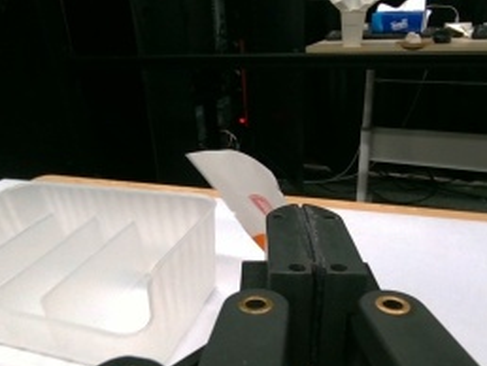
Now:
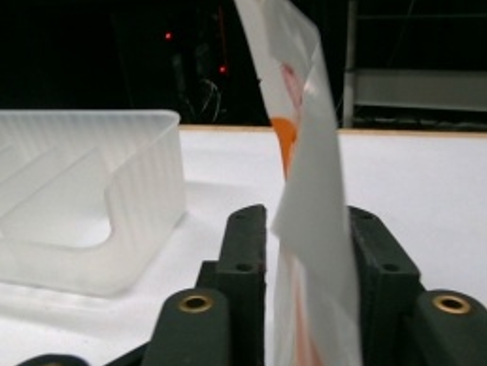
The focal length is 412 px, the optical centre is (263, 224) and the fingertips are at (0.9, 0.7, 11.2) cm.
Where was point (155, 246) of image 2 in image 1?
[187, 324]
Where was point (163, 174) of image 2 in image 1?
[198, 257]
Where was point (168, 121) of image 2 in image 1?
[207, 205]
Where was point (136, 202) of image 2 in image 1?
[174, 291]
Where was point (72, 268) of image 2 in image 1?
[109, 350]
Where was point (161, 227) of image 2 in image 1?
[193, 307]
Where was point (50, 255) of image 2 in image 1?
[89, 337]
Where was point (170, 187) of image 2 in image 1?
[204, 268]
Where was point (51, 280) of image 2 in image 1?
[87, 357]
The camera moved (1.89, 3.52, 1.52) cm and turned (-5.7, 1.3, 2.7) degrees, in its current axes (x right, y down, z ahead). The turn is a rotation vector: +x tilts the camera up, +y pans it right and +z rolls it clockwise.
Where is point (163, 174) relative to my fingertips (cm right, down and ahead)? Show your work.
Match in image 1: (198, 257)
Lens distortion: small
Corrected for the turn = (198, 257) rotated by (5.7, -1.3, -2.7) degrees = (189, 219)
Disparity in y = 219 − 174 = 45 px
Pixels from centre = 219 − 224 = -5 px
Depth = (focal length × move down − pixels from centre × move ahead) ÷ disparity = (412 × 3.52 − (-5) × 1.52) ÷ 45 = (1450.24 − (-7.6)) ÷ 45 = 1457.84 ÷ 45 = 32.4 cm
Right of the camera = (x − centre x) × depth ÷ focal length = (163 − 263) × 32.4 ÷ 412 = -7.9 cm
Down from the camera = (y − centre y) × depth ÷ focal length = (174 − 224) × 32.4 ÷ 412 = -3.9 cm
From the fingertips = (right, down, depth) − fingertips = (-7.9, -3.9, 32.4) − (0.9, 0.7, 11.2) = (-8.8, -4.6, 21.2) cm
Between the fingers? no
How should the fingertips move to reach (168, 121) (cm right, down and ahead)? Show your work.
Match in image 1: (207, 205)
Lens distortion: small
Corrected for the turn = (207, 205) rotated by (5.7, -1.3, -2.7) degrees = (195, 166)
Disparity in y = 166 − 121 = 45 px
Pixels from centre = 166 − 224 = -58 px
Depth = (focal length × move down − pixels from centre × move ahead) ÷ disparity = (412 × 3.52 − (-58) × 1.52) ÷ 45 = (1450.24 − (-88.16)) ÷ 45 = 1538.4 ÷ 45 = 34.2 cm
Right of the camera = (x − centre x) × depth ÷ focal length = (168 − 263) × 34.2 ÷ 412 = -7.9 cm
Down from the camera = (y − centre y) × depth ÷ focal length = (121 − 224) × 34.2 ÷ 412 = -8.6 cm
From the fingertips = (right, down, depth) − fingertips = (-7.9, -8.6, 34.2) − (0.9, 0.7, 11.2) = (-8.8, -9.3, 23.0) cm
Between the fingers? no
